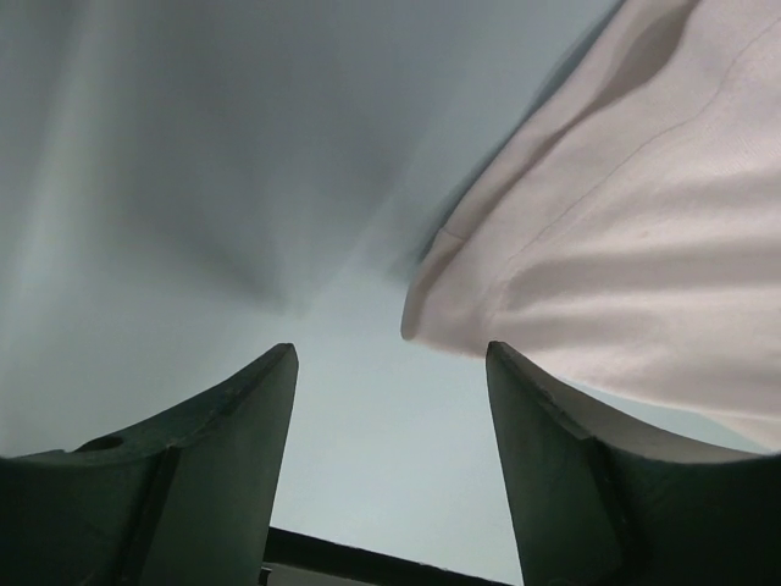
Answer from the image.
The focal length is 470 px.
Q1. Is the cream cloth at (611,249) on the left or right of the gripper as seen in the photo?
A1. right

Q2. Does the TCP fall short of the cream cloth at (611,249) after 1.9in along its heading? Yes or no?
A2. no

